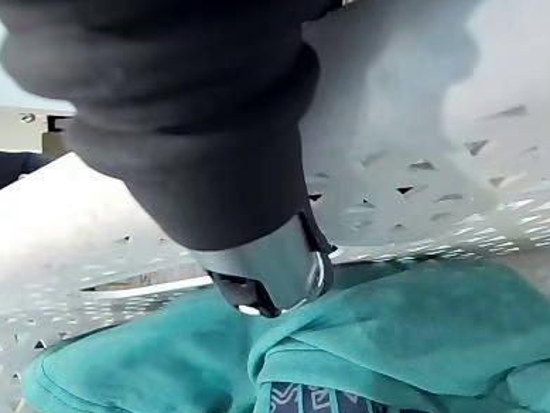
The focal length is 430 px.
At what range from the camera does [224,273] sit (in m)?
0.081

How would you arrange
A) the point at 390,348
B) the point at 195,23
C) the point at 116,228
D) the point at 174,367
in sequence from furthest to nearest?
the point at 174,367
the point at 390,348
the point at 116,228
the point at 195,23

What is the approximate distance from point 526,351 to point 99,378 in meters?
0.174

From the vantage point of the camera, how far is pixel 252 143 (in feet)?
0.190

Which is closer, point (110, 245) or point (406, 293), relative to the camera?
point (110, 245)

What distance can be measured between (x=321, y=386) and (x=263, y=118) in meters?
0.111

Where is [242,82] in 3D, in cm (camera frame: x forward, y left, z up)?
(5.2, 0.4, 1.5)

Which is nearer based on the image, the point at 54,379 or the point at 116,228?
the point at 116,228

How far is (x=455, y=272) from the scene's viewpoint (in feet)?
0.494

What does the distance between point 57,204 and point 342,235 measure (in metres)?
0.071

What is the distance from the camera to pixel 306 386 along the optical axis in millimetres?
143

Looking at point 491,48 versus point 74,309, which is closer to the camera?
point 491,48

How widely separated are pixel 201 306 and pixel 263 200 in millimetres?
129

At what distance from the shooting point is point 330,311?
15.3 centimetres

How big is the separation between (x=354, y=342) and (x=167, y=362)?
0.295 feet

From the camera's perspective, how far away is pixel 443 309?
147mm

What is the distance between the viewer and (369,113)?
6.1 cm

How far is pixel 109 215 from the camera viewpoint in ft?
0.331

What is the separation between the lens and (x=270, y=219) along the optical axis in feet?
0.235

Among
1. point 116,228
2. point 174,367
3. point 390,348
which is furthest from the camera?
point 174,367

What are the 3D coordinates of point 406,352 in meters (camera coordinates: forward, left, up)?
(0.144, -0.046, -0.051)

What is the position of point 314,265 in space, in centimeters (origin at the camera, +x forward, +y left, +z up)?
(9.2, -0.9, -1.3)

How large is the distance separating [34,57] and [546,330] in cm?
17.3
